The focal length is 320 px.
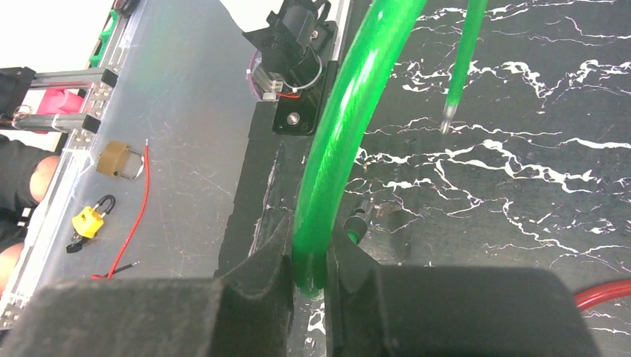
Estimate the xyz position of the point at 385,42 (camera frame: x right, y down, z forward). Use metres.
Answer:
(0.016, -0.033, 0.075)

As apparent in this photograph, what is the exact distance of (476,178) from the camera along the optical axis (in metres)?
0.374

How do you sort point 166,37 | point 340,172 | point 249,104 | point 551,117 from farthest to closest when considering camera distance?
point 166,37
point 249,104
point 551,117
point 340,172

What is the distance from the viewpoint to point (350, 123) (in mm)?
81

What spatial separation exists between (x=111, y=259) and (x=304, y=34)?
1.580 feet

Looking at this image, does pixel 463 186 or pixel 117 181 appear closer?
pixel 463 186

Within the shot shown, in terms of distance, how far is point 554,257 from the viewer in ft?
1.066

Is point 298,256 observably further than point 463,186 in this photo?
No

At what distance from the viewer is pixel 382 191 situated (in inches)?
16.15

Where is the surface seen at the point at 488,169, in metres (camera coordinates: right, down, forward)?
(0.200, -0.015, 0.372)

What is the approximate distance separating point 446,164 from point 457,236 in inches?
3.42

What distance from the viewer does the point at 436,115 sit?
41.4 cm

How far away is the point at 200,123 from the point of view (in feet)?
1.841

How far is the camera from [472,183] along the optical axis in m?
0.374

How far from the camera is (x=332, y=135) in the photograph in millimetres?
83

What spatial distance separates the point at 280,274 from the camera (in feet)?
0.285

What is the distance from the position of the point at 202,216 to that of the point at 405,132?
32.4cm

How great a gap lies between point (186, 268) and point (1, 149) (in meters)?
0.661

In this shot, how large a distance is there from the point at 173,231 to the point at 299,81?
0.306m

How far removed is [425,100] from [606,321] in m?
0.298

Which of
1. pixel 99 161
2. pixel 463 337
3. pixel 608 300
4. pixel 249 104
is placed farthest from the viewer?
pixel 99 161

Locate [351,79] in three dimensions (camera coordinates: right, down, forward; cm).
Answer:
(0.9, -2.5, 7.8)

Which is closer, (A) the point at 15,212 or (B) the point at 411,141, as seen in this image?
(B) the point at 411,141
